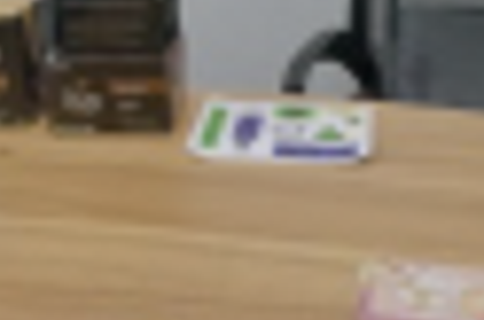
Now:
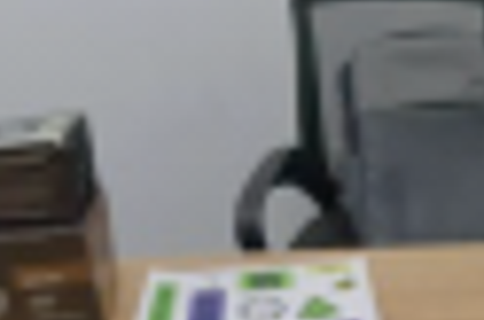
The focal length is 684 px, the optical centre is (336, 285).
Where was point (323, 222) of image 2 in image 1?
[360, 98]
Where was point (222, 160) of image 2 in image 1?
[280, 37]
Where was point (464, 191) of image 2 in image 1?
[481, 84]
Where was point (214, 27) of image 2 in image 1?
out of view
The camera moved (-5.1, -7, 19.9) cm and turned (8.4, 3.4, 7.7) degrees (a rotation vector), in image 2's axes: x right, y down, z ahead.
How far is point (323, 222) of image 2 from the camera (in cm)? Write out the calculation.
Same point in image 1: (360, 98)
Lens distortion: too large to triangulate
Estimated depth ≈ 131.8 cm
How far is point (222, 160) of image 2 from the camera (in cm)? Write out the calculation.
Same point in image 1: (280, 37)
Lens distortion: too large to triangulate
Estimated depth ≈ 171.8 cm
